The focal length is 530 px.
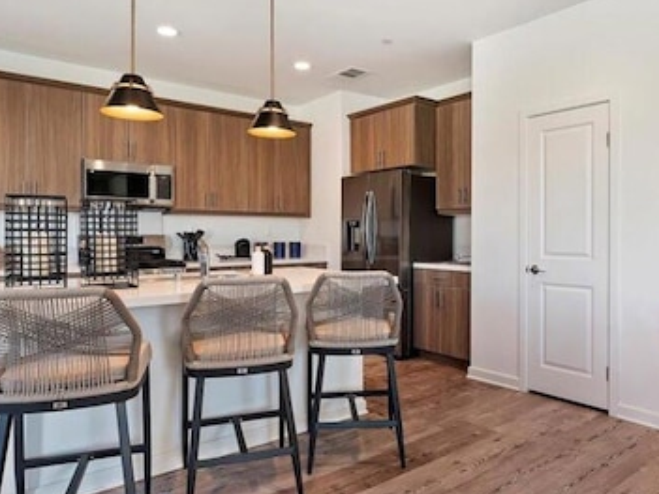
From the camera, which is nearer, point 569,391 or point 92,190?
point 569,391

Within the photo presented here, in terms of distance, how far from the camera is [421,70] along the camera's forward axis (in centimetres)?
493

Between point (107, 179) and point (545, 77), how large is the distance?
3.70m

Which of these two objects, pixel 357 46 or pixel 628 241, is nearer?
pixel 628 241

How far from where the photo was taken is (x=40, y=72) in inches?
191

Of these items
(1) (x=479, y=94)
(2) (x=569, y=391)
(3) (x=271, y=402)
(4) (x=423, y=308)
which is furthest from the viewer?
(4) (x=423, y=308)

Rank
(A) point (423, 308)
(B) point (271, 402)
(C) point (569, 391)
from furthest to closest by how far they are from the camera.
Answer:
(A) point (423, 308), (C) point (569, 391), (B) point (271, 402)

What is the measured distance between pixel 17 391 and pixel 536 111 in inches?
134

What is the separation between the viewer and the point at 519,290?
3.81m

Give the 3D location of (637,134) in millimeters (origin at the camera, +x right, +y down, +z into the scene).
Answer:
(1918, -699, 3085)

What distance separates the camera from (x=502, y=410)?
339 centimetres

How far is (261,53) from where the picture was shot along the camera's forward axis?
179 inches

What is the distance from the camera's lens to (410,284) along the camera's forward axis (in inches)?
192

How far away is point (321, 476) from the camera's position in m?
2.56

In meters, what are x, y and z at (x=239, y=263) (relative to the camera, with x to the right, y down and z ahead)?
(-0.82, 0.16, 5.06)

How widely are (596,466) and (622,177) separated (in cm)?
175

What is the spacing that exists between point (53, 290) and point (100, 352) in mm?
274

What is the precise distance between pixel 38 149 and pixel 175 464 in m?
3.13

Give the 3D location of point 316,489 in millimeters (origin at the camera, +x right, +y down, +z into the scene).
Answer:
(-47, 1107, 2438)

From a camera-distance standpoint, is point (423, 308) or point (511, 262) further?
point (423, 308)

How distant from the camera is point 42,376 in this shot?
1.90 metres

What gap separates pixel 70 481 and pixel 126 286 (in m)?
0.87

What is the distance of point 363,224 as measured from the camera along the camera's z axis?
5.15 metres
